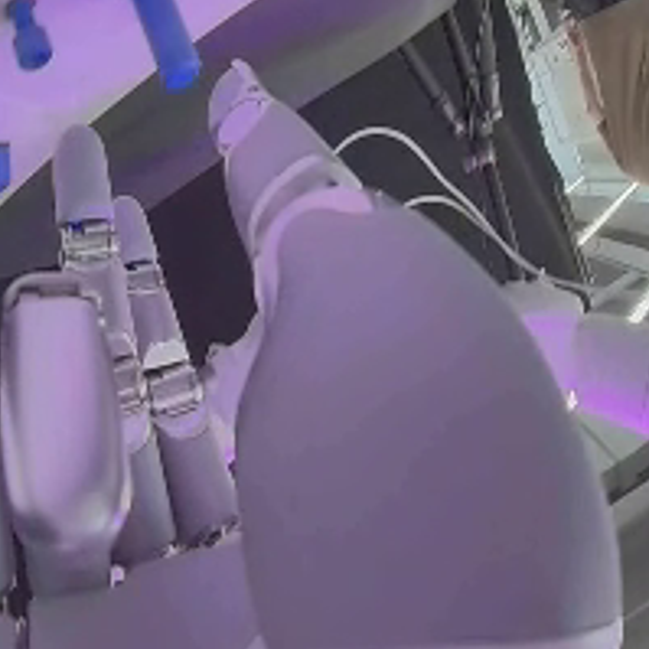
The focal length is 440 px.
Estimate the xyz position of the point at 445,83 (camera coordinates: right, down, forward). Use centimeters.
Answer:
(21.0, -31.9, 69.2)

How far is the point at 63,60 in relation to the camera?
6.32 inches

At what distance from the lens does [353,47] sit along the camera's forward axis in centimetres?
47.9

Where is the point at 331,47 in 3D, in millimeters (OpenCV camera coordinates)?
(12, -231, 429)

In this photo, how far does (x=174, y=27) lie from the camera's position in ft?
0.466

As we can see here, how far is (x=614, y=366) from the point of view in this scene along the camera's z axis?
1.333 feet

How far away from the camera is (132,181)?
1.496 ft

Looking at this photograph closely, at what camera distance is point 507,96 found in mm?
1361

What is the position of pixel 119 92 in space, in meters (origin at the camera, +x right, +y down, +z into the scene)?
(-0.122, -0.112, 0.232)

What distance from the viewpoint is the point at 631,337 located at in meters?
0.400

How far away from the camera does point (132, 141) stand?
1.104ft

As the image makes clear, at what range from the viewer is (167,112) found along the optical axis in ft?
1.075
